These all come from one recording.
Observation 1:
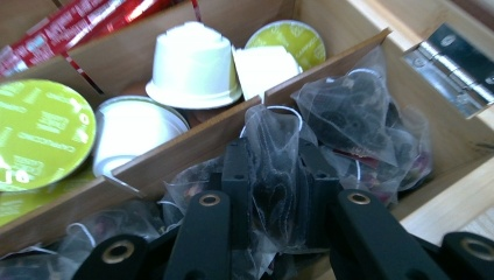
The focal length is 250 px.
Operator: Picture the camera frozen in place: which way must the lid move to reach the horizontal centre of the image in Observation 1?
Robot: right
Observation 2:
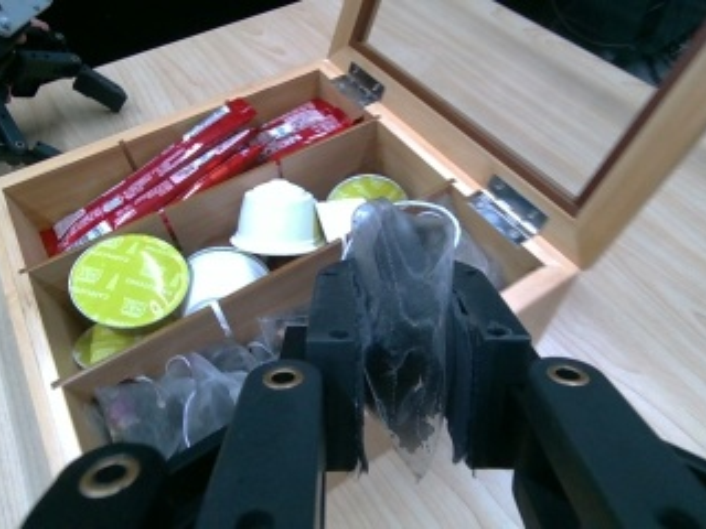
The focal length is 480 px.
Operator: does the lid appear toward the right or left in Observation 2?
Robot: right
